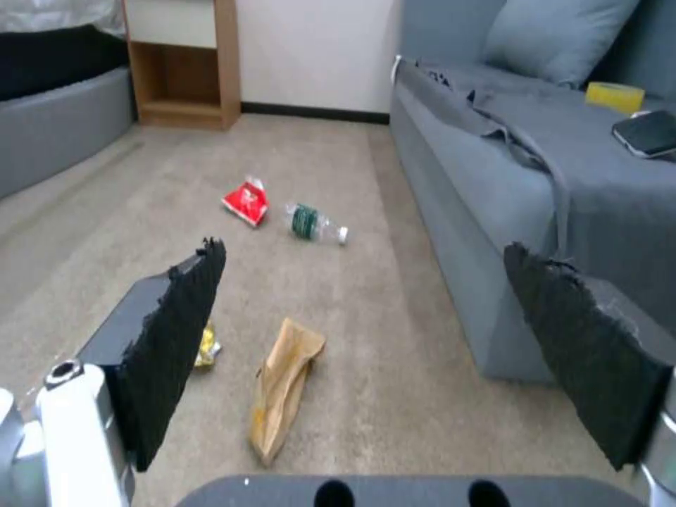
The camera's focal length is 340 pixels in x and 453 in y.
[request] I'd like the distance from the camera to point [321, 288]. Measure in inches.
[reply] 30.8
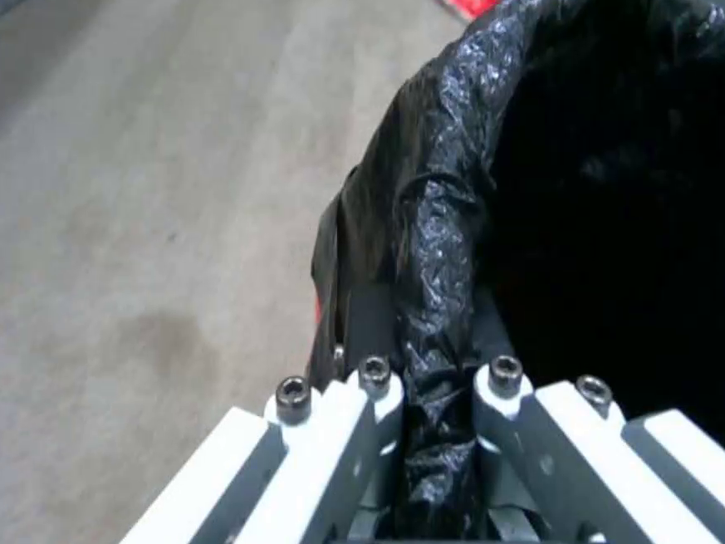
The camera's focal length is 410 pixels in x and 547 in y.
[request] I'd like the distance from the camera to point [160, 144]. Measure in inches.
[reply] 22.5
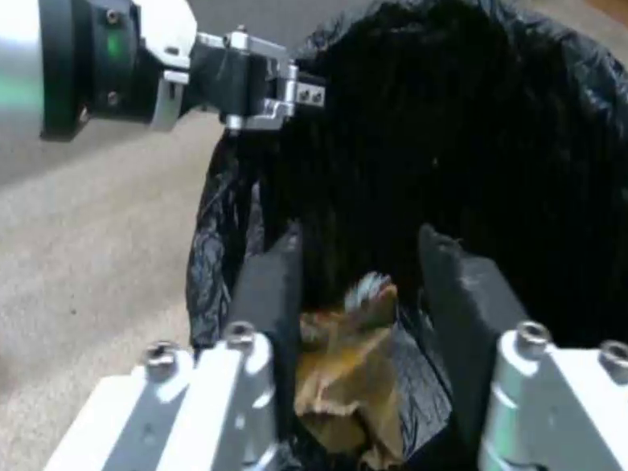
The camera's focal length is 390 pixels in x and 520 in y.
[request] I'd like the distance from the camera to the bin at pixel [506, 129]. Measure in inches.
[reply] 11.1
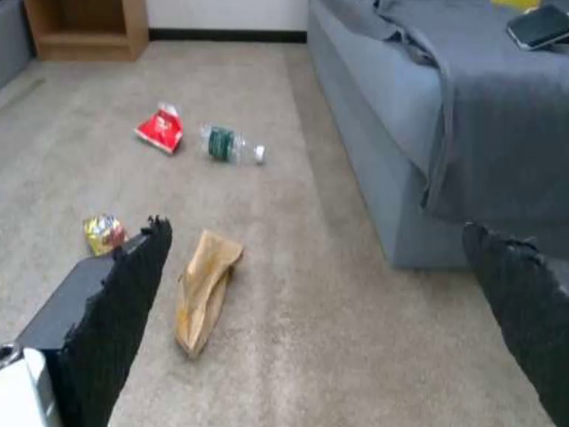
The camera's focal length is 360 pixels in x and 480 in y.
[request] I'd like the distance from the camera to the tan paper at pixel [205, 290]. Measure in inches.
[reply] 23.0
